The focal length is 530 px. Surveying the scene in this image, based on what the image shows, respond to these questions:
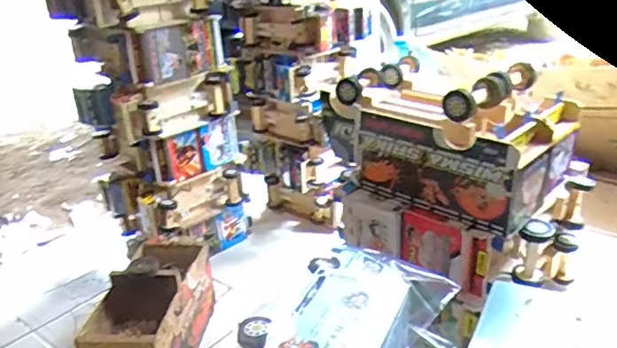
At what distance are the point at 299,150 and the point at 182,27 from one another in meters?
0.480

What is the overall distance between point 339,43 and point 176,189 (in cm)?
62.6

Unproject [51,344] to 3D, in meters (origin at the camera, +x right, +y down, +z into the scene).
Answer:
(-0.586, 0.390, 1.208)

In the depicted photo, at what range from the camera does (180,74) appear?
1277 mm

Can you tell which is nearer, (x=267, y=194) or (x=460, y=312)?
(x=460, y=312)

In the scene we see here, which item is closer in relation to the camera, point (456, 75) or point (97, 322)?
point (97, 322)

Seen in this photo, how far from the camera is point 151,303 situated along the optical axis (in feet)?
3.636

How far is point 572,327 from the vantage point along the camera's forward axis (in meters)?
0.816

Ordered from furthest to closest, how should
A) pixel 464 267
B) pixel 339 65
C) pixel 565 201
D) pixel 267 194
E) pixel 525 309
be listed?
pixel 267 194
pixel 339 65
pixel 565 201
pixel 464 267
pixel 525 309

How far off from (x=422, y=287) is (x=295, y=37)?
88.2 cm

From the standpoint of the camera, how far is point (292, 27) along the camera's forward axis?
1453 mm

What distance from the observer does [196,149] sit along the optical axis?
1.371 m

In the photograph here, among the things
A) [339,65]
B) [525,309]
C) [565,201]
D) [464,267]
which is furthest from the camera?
[339,65]

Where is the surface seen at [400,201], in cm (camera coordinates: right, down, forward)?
(18.6, 5.7, 107.2)

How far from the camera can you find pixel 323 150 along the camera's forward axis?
4.949ft

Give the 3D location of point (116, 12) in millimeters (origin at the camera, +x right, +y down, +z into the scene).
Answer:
(-411, -344, 1132)

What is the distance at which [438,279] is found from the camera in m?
0.833

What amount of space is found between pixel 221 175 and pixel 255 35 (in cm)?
42.4

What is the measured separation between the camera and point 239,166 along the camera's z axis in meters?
1.459

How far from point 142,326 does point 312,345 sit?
0.610 meters

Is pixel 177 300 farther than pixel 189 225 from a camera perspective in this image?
No

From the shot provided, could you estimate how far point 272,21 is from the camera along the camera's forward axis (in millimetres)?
1480

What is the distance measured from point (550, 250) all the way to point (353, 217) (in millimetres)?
499
